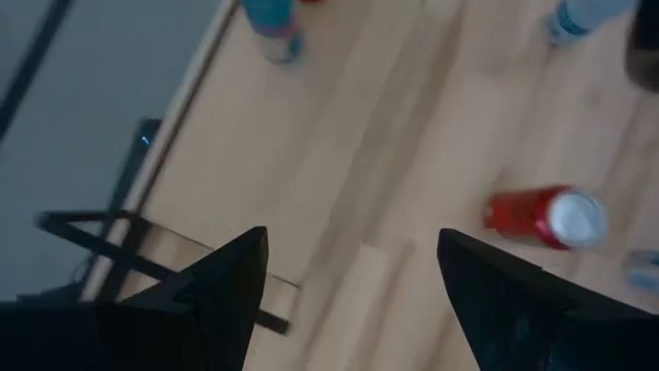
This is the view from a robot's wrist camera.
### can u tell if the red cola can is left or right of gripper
Right.

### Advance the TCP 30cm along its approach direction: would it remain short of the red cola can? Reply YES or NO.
NO.

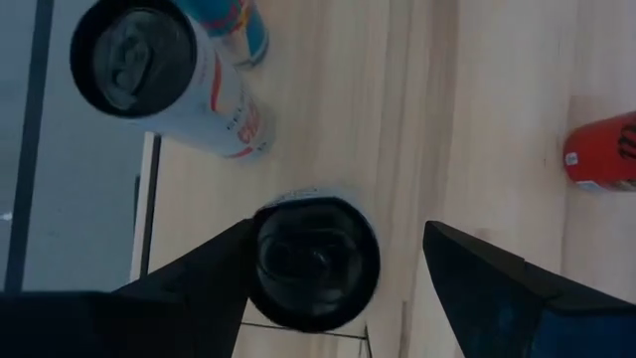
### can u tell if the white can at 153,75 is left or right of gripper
Left.

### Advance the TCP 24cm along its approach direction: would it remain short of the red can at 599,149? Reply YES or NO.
NO.

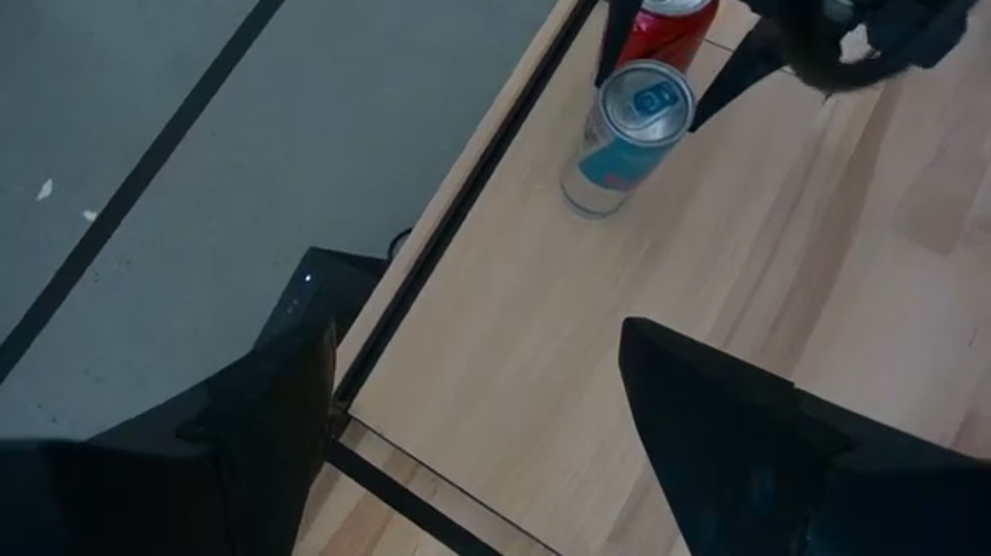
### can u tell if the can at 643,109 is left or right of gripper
Right.

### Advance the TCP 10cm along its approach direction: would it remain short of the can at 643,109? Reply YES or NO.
YES.

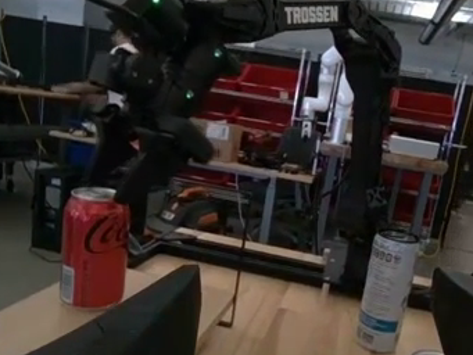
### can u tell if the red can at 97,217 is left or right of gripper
Left.

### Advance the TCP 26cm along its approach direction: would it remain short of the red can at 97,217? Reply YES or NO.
YES.

